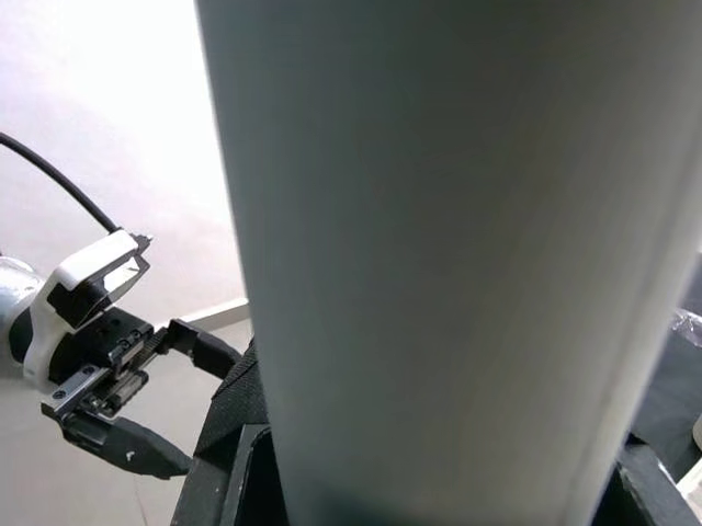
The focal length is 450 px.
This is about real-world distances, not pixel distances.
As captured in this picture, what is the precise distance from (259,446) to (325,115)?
49mm

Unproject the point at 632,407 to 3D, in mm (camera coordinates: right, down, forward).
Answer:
(38, 21, 61)

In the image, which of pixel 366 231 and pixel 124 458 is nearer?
pixel 366 231

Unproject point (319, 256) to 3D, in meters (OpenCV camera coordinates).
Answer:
(-0.004, 0.000, 0.051)

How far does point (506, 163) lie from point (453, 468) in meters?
0.039

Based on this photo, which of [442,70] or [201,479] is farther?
[201,479]

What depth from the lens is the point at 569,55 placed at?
0.129 feet

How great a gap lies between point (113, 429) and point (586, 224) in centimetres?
26.8

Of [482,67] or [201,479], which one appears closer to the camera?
[482,67]

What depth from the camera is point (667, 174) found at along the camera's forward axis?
44 millimetres

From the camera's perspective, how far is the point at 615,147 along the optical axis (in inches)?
1.65

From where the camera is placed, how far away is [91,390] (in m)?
0.239

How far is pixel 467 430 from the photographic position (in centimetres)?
5.4

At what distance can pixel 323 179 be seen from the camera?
47 mm

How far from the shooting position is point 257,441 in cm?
6.5

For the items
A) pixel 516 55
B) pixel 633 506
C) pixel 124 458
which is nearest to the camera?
pixel 516 55

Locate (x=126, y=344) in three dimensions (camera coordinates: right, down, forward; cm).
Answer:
(-12.9, 4.9, 25.0)

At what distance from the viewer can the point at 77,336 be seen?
0.238 m

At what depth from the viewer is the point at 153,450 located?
0.245m

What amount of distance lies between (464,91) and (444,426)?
3.9cm

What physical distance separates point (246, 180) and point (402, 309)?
24mm

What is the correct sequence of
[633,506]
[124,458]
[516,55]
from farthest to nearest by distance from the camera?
[124,458], [633,506], [516,55]
